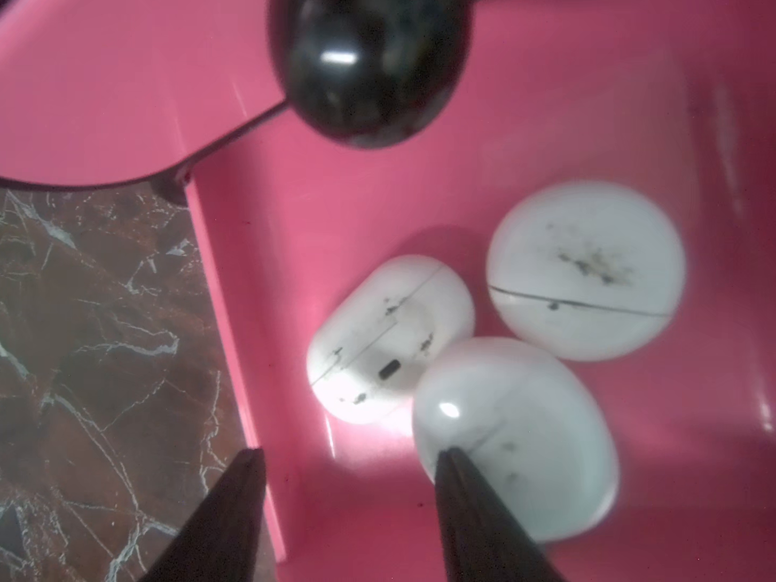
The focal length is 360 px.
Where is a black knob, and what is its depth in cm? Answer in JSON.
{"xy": [369, 8], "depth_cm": 4.6}
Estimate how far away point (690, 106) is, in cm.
10.2
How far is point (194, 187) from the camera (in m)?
0.130
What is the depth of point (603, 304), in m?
0.097
